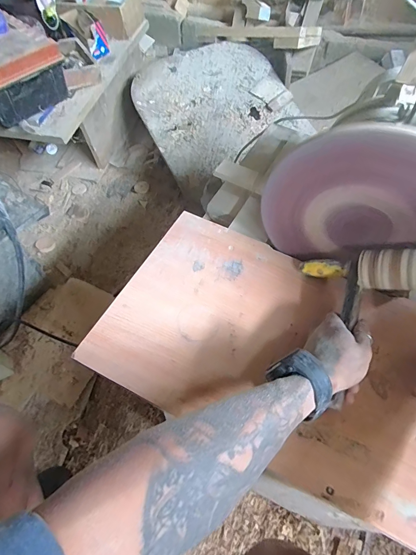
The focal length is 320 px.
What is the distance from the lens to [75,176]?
1201mm

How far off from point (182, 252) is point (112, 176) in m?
0.829

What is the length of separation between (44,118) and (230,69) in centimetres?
69.9

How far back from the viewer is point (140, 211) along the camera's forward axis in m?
1.077

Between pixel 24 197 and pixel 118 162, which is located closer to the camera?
pixel 24 197

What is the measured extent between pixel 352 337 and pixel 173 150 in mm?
913

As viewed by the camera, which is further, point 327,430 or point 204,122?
point 204,122

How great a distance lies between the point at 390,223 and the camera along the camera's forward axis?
404 millimetres

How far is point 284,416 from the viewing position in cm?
28.1

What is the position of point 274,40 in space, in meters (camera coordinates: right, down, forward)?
(0.252, -0.897, 1.219)

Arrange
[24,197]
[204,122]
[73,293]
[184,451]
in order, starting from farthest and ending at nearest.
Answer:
[204,122] > [73,293] > [24,197] > [184,451]

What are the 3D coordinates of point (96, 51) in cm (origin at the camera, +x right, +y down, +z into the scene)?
(-37.7, -76.6, 109.7)

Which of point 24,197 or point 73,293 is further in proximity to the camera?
point 73,293

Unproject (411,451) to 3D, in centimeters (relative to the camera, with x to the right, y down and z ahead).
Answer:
(23.0, 19.6, 36.5)

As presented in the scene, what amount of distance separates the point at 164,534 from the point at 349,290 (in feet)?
1.116

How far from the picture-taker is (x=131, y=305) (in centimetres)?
45.8

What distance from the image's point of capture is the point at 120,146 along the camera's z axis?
1330 mm

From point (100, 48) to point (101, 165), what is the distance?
378 millimetres

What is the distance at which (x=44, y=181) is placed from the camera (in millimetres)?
1214

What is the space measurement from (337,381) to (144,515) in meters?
0.220

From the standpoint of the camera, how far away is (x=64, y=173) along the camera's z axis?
47.71 inches

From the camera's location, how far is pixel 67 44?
1133mm

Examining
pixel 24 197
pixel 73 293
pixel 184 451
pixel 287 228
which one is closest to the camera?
pixel 184 451
